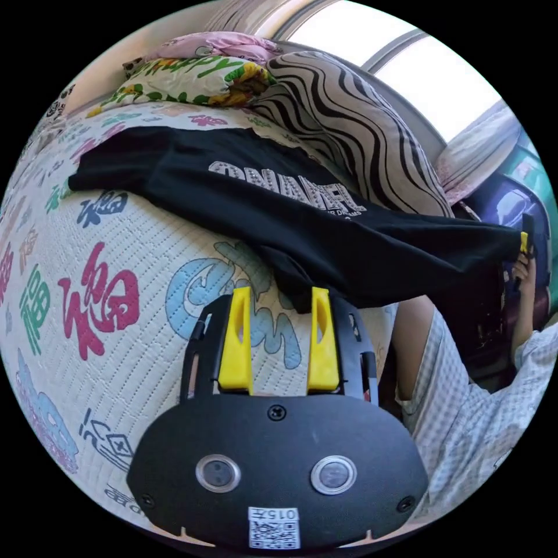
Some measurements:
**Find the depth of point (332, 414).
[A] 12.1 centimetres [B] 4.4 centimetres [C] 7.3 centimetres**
B

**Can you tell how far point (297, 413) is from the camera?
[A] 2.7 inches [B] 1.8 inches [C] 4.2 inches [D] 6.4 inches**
B

